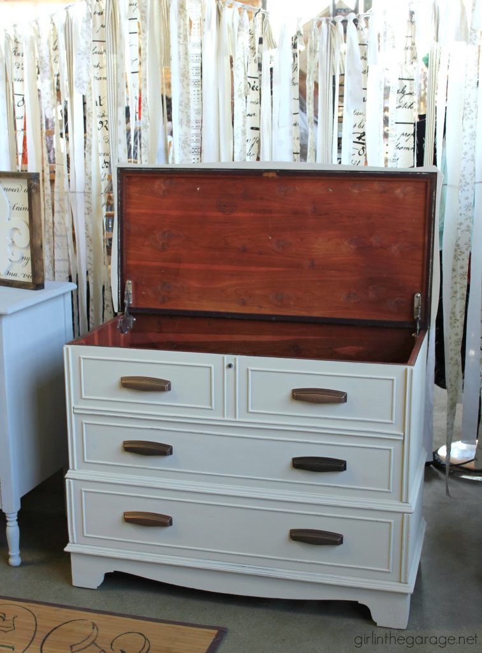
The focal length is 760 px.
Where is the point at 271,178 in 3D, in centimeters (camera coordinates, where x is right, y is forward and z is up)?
(9, 220, 43)

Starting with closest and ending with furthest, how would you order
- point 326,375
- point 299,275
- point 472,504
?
point 326,375, point 299,275, point 472,504

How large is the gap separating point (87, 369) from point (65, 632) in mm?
684

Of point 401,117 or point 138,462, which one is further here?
point 401,117

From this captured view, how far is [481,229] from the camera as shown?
2.52m

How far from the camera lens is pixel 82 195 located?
2.81 m

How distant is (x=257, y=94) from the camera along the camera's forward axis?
102 inches

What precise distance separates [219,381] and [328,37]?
4.10 ft

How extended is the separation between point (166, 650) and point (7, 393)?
825mm

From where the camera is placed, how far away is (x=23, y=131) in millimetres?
2863

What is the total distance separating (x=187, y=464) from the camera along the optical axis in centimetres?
204

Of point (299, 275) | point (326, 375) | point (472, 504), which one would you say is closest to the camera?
point (326, 375)

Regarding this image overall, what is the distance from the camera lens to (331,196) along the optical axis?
2.16 meters

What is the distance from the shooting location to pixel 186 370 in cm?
197

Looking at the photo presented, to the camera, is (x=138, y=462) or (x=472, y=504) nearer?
(x=138, y=462)

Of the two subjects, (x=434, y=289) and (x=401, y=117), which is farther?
(x=401, y=117)

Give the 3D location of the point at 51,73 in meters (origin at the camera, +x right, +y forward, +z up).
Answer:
(-0.69, 2.77, 0.92)

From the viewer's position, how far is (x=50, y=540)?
245 centimetres

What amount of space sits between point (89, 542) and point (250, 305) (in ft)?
2.71

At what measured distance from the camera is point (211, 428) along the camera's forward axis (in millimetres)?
1993

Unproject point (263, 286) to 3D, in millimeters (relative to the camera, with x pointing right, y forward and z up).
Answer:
(67, 2258, 119)

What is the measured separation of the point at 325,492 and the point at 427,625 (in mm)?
455

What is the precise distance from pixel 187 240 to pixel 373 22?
926 millimetres
